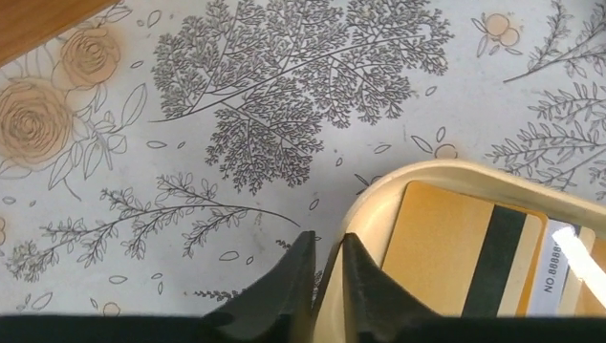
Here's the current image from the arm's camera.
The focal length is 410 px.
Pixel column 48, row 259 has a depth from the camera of 19 cm.
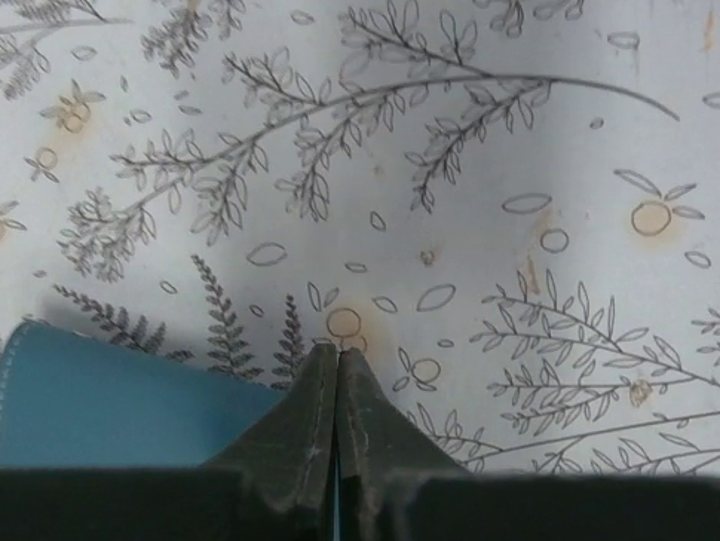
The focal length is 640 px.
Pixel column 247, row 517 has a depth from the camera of 4 cm.
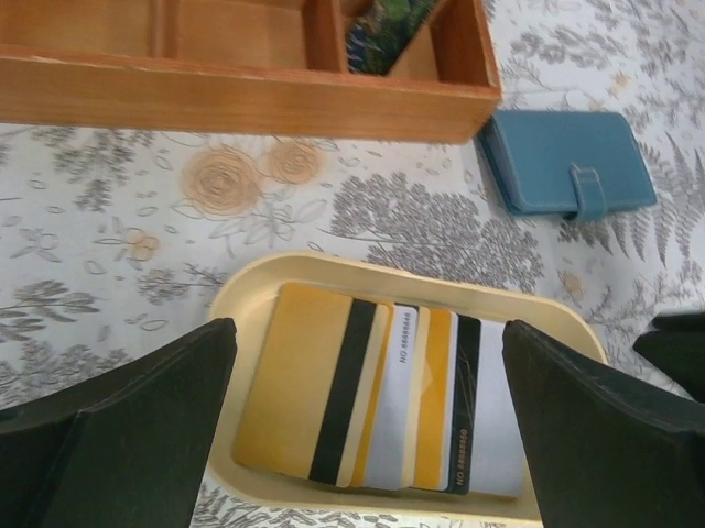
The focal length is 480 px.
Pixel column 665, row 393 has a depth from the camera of 9 cm.
